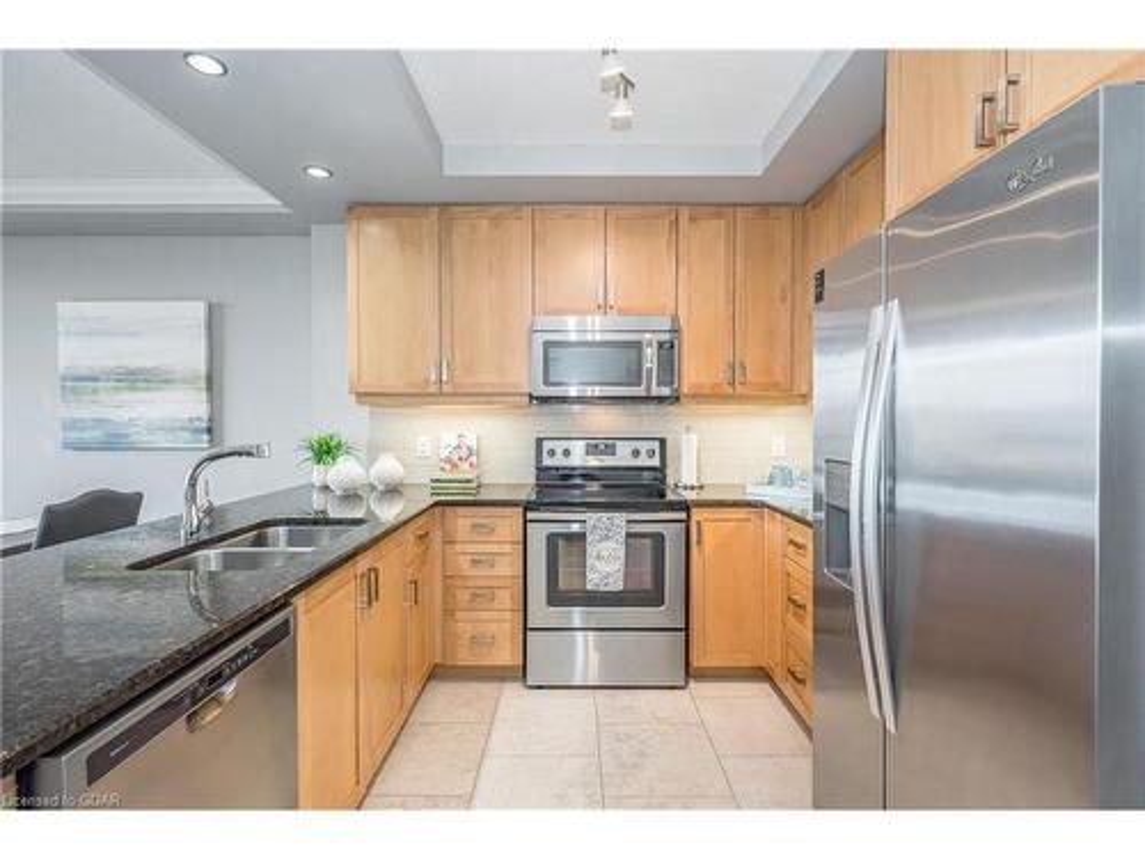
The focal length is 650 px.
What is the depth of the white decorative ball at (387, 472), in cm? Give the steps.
Endpoints: (386, 453), (386, 491)
True size ≈ 19.3 cm
Apparent size = 491 - 453 = 38 px
Distance from the camera = focal length * true size / apparent size = 650 * 19.3 / 38 = 330.1 cm
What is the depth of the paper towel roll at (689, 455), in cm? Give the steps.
Endpoints: (689, 428), (689, 489)
True size ≈ 33.5 cm
Apparent size = 489 - 428 = 61 px
Distance from the camera = focal length * true size / apparent size = 650 * 33.5 / 61 = 357.0 cm
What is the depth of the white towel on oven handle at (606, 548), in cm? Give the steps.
Endpoints: (605, 513), (605, 592)
True size ≈ 36.7 cm
Apparent size = 592 - 513 = 79 px
Distance from the camera = focal length * true size / apparent size = 650 * 36.7 / 79 = 302.0 cm
